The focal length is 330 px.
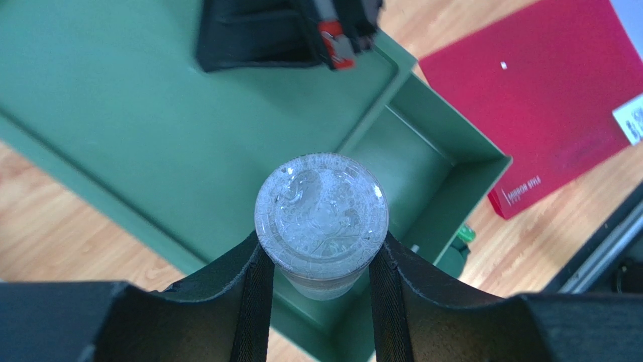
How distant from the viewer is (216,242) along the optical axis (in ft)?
0.601

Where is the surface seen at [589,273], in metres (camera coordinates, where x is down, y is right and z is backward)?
(0.125, 0.372, -0.455)

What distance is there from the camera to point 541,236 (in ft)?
1.477

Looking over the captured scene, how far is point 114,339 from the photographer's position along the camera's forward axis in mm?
31

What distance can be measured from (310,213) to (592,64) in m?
0.561

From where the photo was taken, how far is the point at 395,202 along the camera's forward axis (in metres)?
0.274

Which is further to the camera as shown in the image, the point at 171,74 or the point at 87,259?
the point at 87,259

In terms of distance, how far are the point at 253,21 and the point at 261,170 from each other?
0.256 ft

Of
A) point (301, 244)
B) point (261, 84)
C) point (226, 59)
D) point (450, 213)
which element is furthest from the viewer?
point (450, 213)

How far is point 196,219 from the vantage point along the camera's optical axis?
0.597 ft

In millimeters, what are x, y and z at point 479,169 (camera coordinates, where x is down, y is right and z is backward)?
(-11, 115, -242)

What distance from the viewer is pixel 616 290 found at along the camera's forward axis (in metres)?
0.444

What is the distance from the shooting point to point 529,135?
1.458 ft

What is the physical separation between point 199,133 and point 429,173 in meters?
0.186

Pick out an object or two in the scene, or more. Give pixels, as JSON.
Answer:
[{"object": "clear tube", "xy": [321, 213]}]

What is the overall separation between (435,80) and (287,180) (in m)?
0.393

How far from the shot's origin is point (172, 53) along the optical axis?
0.183m

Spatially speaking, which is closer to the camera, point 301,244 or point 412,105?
point 301,244
